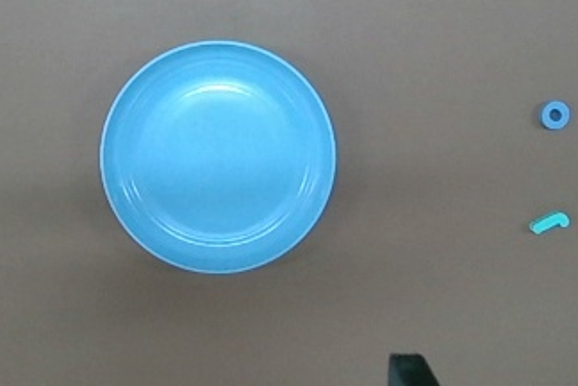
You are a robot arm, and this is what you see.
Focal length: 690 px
[INFO] width of the blue plate: 7.7 inches
[INFO] the blue plate depth estimate: 23.5 inches
